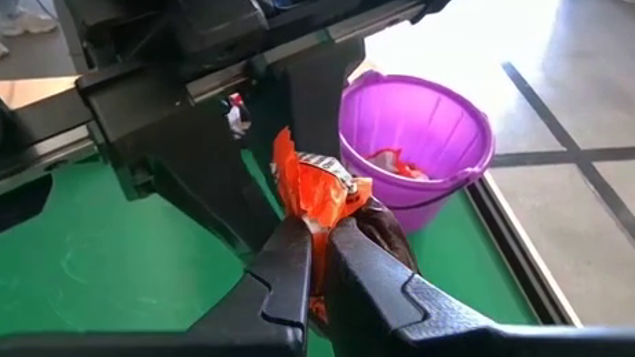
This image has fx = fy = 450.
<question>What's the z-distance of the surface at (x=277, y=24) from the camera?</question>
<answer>12.8 centimeters</answer>
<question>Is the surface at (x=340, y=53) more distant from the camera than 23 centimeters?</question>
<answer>no</answer>
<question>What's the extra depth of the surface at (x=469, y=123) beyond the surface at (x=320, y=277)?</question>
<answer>39.6 centimeters</answer>
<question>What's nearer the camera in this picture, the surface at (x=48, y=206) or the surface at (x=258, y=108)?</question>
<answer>the surface at (x=258, y=108)</answer>
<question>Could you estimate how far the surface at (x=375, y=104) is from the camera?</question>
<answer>53.3 centimeters</answer>
